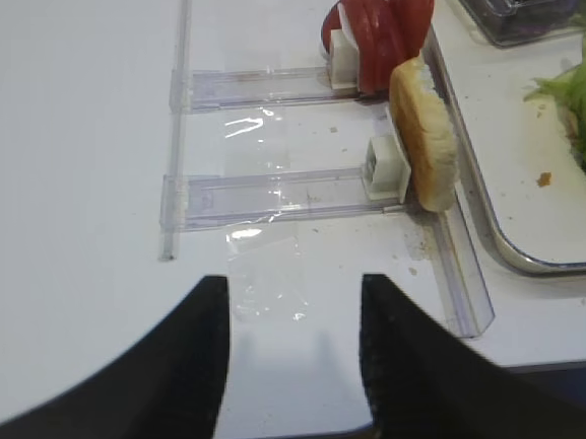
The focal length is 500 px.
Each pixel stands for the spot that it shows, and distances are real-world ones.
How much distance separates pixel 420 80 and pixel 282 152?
0.122m

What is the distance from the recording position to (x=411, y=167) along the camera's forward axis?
0.321 meters

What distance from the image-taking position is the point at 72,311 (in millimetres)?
323

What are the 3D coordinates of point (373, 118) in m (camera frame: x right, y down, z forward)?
(0.066, -0.083, 0.404)

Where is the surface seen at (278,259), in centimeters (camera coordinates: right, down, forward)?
(-1.0, 2.7, 34.0)

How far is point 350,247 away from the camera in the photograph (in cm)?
34.2

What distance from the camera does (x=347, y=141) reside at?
39.2cm

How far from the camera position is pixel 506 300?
318 mm

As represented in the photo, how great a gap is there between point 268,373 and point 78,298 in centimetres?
13.3

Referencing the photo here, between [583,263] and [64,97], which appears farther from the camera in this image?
[64,97]

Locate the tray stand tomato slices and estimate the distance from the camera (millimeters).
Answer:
(382, 30), 357 millimeters

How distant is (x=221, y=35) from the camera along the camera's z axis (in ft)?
1.489

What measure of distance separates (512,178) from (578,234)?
5.5cm

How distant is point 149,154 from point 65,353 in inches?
6.13

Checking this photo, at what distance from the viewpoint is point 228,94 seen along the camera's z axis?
1.374ft

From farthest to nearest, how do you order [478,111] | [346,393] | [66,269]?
1. [478,111]
2. [66,269]
3. [346,393]

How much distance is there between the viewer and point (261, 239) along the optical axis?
34.8 cm

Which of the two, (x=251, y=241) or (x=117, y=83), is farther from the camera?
(x=117, y=83)
